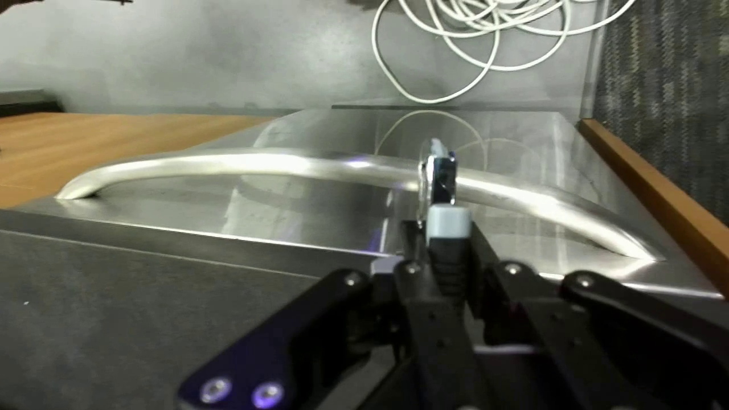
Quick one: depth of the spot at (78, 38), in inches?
47.4 inches
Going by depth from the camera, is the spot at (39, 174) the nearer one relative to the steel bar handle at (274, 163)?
no
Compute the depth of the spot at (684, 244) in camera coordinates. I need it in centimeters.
39.7 centimeters
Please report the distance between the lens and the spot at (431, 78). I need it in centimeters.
103.1 centimeters
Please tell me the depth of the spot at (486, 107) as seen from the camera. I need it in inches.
40.1 inches
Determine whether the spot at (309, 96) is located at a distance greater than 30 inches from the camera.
yes
